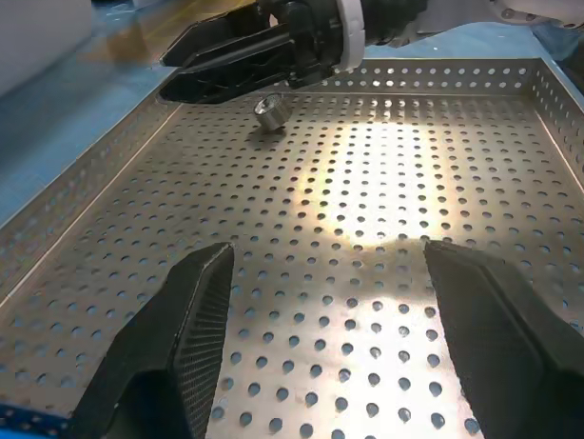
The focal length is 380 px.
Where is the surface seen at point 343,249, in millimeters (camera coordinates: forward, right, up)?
(255, 35, -21)

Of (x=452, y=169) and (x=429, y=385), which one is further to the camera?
(x=452, y=169)

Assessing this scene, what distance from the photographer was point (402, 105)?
1.328ft

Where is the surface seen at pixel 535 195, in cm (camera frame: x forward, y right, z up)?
(27.5, 18.0, 1.8)

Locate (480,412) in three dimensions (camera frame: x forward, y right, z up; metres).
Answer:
(0.076, 0.039, -0.040)

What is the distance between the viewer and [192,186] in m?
0.329

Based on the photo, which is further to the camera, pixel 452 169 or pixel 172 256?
pixel 452 169

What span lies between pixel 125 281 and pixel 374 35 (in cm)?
22.9

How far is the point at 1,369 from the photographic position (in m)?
0.210

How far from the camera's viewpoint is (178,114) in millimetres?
439

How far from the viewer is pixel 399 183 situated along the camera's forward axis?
11.99 inches

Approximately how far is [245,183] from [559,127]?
0.919 feet

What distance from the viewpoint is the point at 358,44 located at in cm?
22.1

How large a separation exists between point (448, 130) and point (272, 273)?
0.231m

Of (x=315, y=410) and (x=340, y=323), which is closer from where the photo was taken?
(x=315, y=410)

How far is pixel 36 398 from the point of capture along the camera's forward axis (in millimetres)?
196

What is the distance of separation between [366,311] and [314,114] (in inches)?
9.98

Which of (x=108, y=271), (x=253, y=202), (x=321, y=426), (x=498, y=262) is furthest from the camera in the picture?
(x=253, y=202)

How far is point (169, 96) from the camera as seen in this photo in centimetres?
22.4

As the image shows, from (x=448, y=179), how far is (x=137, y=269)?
0.810 feet

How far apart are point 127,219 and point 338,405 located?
8.54 inches

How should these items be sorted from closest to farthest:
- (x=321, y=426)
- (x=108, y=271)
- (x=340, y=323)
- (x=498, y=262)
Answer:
(x=498, y=262) → (x=321, y=426) → (x=340, y=323) → (x=108, y=271)

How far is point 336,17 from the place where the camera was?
0.697 ft
